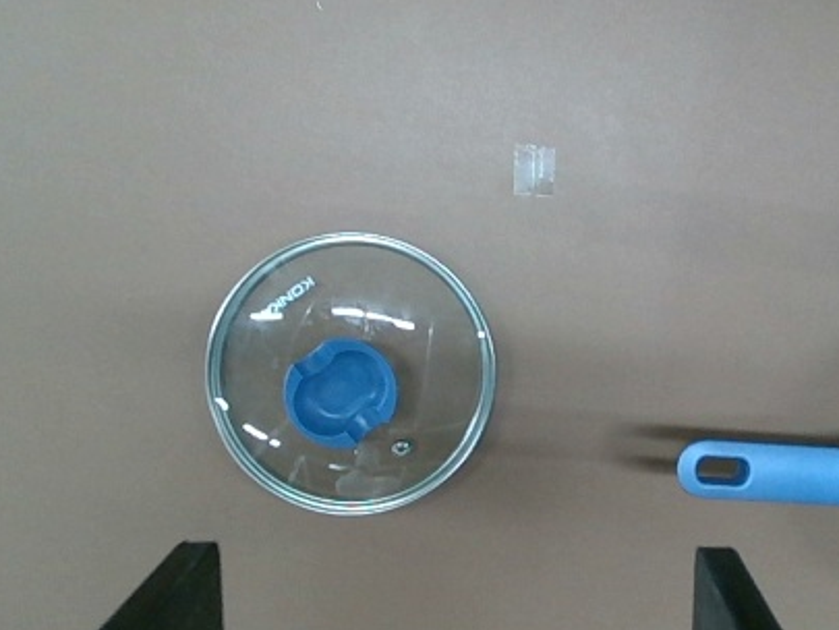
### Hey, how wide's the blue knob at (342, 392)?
6.2 cm.

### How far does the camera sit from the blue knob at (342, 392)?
43.7 cm.

